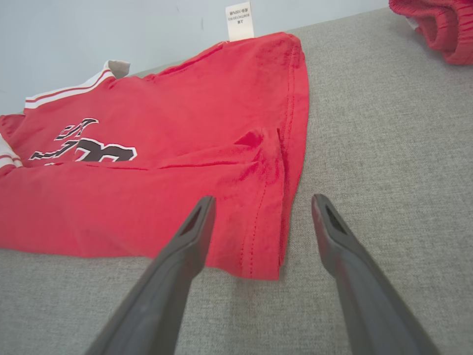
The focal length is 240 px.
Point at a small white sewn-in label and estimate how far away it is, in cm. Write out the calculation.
Pixel: (237, 22)
Edges: (227, 23), (252, 20)
Size in pixels = sqrt((252 - 227)^2 + (23 - 20)^2) = 25 px
Actual size ≈ 2.5 cm
Depth = focal length * actual size / size in pixels = 240 * 2.5 / 25 = 24.0 cm
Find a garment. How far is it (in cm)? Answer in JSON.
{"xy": [132, 144], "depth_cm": 22.1}
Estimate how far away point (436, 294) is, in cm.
10.8
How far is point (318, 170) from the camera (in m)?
0.16
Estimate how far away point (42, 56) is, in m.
0.51
